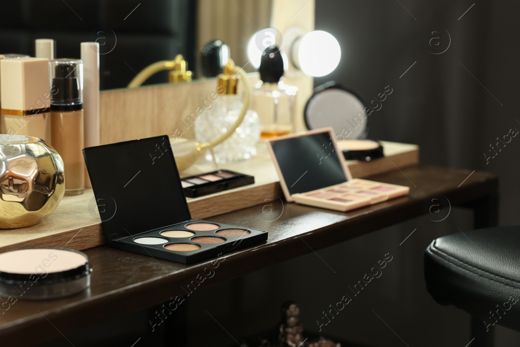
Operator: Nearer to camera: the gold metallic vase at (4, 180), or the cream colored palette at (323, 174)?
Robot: gold metallic vase
